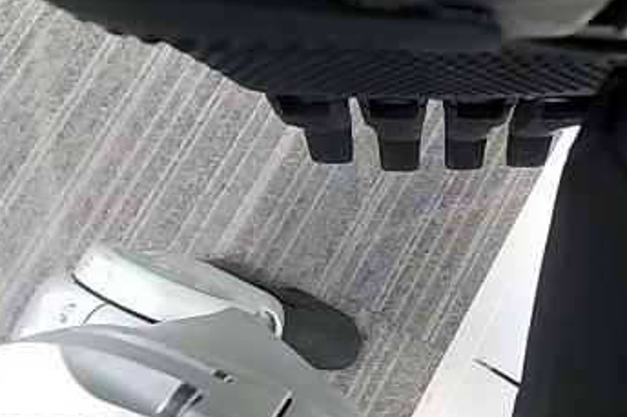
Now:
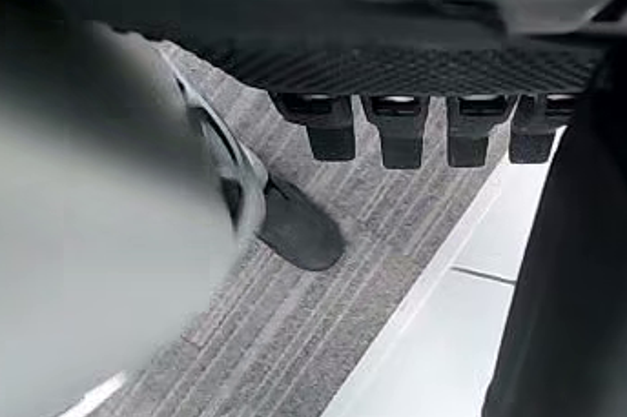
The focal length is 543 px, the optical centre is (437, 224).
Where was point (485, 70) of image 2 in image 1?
on the gripper
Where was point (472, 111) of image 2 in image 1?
on the gripper
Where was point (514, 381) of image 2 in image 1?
on the gripper
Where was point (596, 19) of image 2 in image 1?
on the gripper
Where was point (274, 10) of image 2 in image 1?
on the gripper
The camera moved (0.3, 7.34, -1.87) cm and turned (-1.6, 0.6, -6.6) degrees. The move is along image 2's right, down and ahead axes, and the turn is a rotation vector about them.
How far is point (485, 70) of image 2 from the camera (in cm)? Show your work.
In image 1: it moves with the camera, so can't triangulate
Depth by eye ~ 7.3 cm
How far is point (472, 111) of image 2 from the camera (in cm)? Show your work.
In image 1: it moves with the camera, so can't triangulate
Depth by eye ~ 10.9 cm
